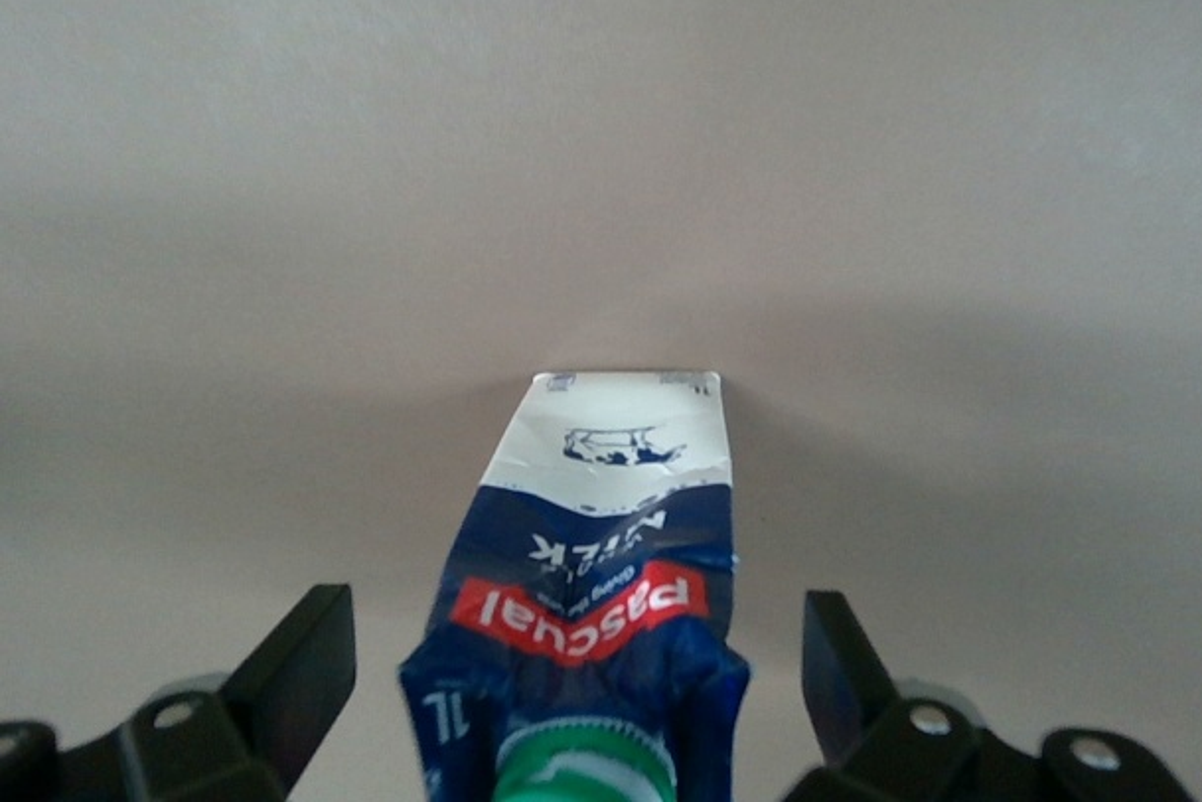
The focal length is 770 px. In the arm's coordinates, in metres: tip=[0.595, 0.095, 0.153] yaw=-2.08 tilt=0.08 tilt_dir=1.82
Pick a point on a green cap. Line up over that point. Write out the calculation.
Green cap: pixel (573, 757)
Spot straight below the gripper: (586, 609)
Offset right in the picture ≈ 0.003 m
Offset up in the picture ≈ 0.002 m
Picture right, in the arm's axes = (cos(yaw), sin(yaw)) = (cos(-2.08), sin(-2.08)) = (-0.487, -0.873)
Picture up, in the arm's axes = (-sin(yaw), cos(yaw)) = (0.873, -0.487)
Move = offset right × picture right + offset up × picture up = 0.003 × (-0.487, -0.873) + 0.002 × (0.873, -0.487) = (0.000, -0.004) m
Target = tip + move = (0.595, 0.095) + (0.000, -0.004) = (0.595, 0.091) m
Distance to move = √(0.000² + (-0.004)²) = 0.004 m
Lined up to begin with (within 0.02 m)? 0.004 < 0.02, so yes
